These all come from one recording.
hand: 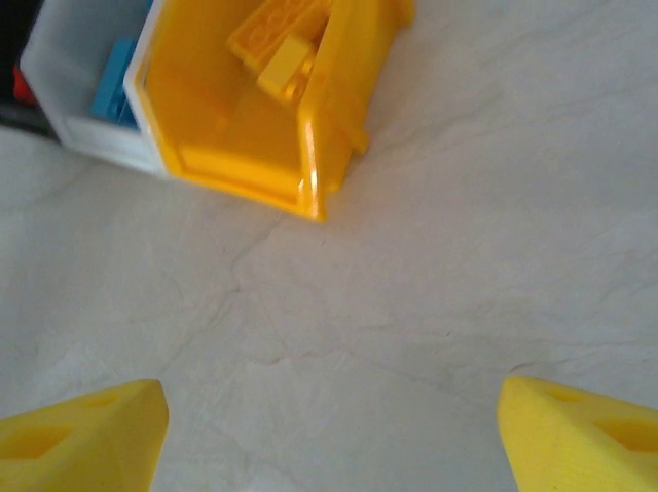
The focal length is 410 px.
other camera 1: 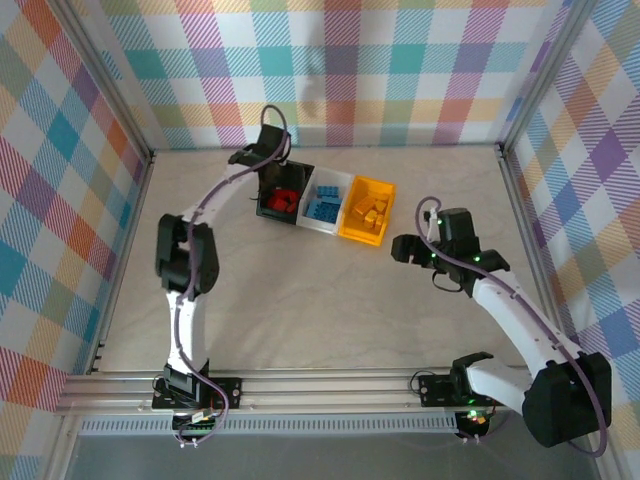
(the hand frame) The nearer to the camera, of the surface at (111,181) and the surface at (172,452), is the surface at (172,452).
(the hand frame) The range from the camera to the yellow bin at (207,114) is 277 mm.
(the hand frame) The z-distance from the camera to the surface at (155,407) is 89 mm.
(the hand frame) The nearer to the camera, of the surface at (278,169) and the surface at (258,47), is the surface at (278,169).
